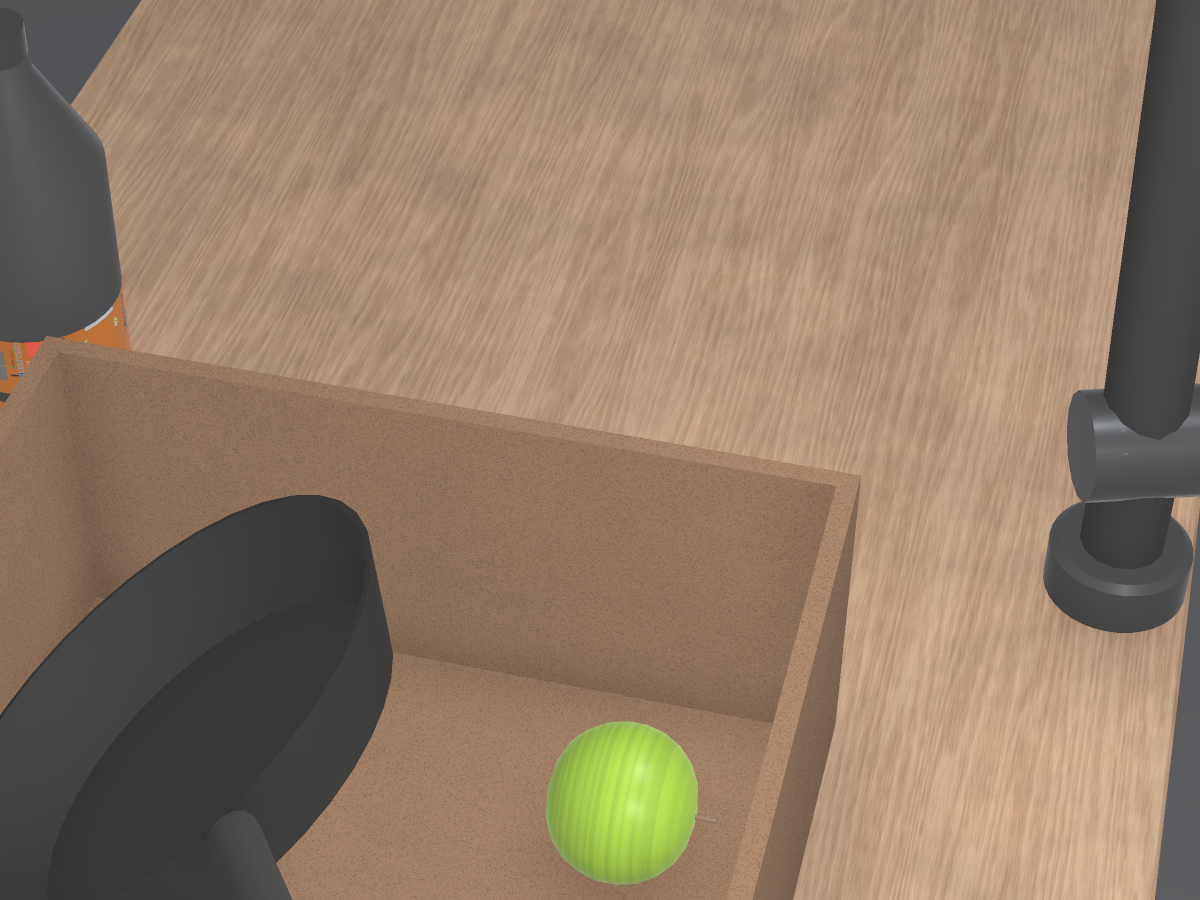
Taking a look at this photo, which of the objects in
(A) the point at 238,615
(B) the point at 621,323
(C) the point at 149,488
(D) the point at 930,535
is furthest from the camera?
(B) the point at 621,323

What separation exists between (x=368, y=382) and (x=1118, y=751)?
478 mm

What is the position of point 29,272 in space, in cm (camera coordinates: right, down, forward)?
(-27.5, -8.5, 131.2)

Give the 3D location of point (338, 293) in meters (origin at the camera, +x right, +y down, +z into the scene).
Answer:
(-0.155, -0.093, 1.618)

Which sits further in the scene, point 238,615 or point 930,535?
point 930,535

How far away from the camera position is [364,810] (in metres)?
1.318

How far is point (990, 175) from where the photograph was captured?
171.3 cm

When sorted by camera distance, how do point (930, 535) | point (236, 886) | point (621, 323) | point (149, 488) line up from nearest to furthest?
point (236, 886)
point (149, 488)
point (930, 535)
point (621, 323)

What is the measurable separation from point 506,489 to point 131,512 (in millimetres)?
206

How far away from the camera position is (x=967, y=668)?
4.584 feet

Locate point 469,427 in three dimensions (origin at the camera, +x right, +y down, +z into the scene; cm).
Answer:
(-6.1, -1.1, 127.9)

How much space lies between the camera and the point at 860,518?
1.479 m

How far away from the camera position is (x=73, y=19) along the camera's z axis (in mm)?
3142

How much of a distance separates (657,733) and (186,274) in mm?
512

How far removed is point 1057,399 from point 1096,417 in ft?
0.684

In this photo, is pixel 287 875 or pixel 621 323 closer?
pixel 287 875

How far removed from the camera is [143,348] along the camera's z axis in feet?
5.178

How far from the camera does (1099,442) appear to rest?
134.3cm

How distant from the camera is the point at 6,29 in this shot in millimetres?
1265

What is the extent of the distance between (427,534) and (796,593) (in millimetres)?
183

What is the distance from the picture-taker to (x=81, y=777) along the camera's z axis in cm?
123.9

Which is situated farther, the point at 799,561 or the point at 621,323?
the point at 621,323

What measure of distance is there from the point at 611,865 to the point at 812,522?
7.22 inches
